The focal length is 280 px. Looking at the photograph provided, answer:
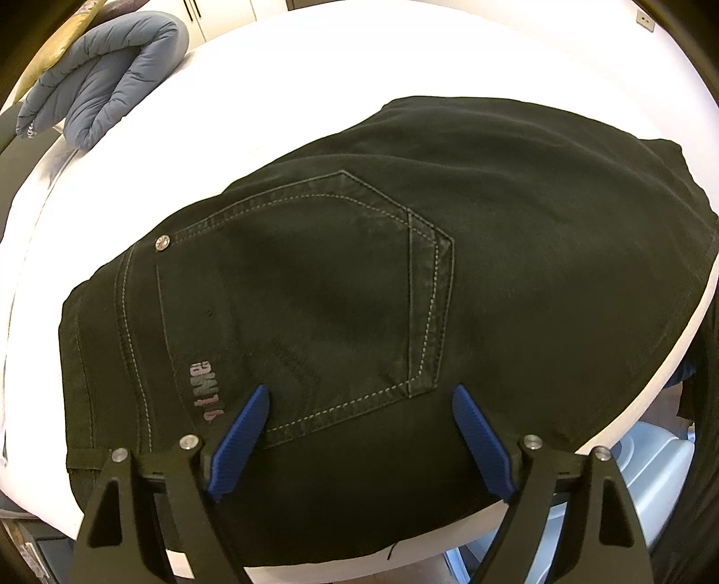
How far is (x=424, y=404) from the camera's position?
0.118 metres

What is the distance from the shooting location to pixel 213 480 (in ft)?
0.194

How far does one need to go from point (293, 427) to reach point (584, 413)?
0.509ft

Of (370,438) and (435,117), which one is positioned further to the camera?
(435,117)

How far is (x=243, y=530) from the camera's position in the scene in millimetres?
104

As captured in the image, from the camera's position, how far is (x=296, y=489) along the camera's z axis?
0.110 metres

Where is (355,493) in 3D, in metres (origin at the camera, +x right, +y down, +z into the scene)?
(-0.001, 0.088, 0.109)

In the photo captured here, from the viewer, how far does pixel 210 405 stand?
0.121m

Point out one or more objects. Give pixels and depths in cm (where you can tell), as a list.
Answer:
- folded blue-grey quilt (103, 67)
- pale plastic bin (651, 471)
- black pants (472, 270): 12.9 cm
- white bed (315, 80)

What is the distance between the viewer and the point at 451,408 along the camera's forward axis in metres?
0.117

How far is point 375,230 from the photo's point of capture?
0.138 meters

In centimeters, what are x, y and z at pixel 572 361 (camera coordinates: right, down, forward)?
(11.5, 3.0, 11.4)

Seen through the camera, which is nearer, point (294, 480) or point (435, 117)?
point (294, 480)

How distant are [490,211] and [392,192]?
5.7 centimetres

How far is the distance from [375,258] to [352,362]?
0.168 feet

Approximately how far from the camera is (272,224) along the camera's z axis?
0.141 m

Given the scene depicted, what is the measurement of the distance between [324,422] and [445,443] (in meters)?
0.057
